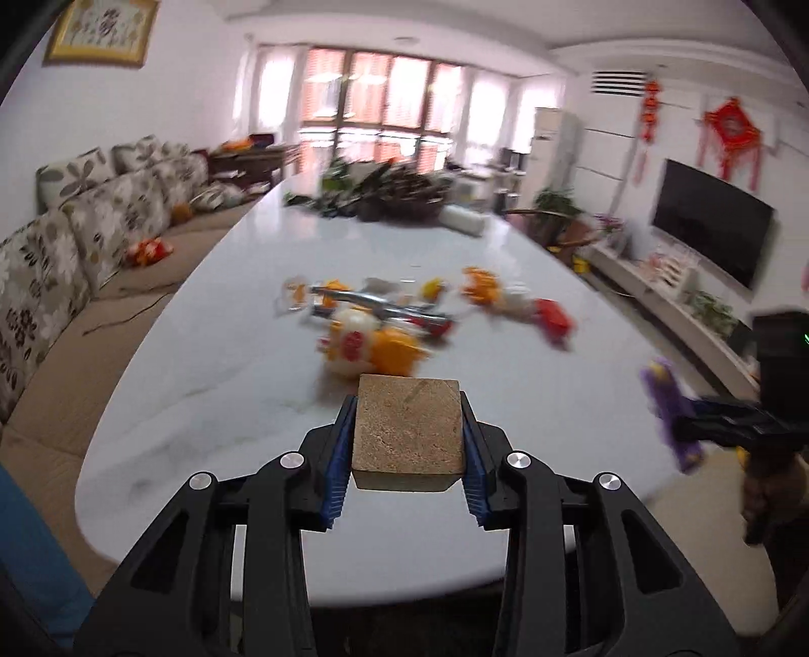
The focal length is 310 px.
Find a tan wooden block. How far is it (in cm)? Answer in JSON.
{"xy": [407, 432], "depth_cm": 9.0}
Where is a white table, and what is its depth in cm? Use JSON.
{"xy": [228, 364], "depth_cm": 28.1}
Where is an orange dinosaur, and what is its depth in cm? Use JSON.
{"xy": [481, 288], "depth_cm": 45.4}
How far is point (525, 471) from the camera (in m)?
0.07
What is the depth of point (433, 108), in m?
4.07
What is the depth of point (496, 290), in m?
0.44
